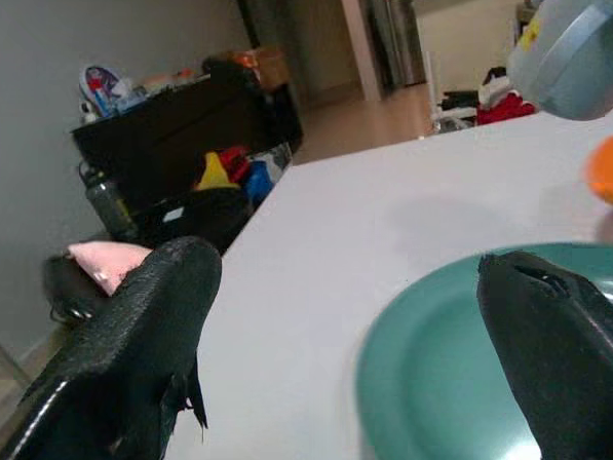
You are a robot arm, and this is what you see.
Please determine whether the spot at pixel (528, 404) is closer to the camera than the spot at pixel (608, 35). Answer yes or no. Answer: yes
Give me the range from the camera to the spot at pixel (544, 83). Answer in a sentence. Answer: The scene depth at the spot at pixel (544, 83) is 8.8 inches.
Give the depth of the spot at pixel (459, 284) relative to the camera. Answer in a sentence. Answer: In camera coordinates, the spot at pixel (459, 284) has a depth of 11.9 inches.
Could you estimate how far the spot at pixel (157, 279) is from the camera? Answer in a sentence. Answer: From where the picture was taken, the spot at pixel (157, 279) is about 2.9 inches away.
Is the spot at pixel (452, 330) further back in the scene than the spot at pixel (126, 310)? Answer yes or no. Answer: yes
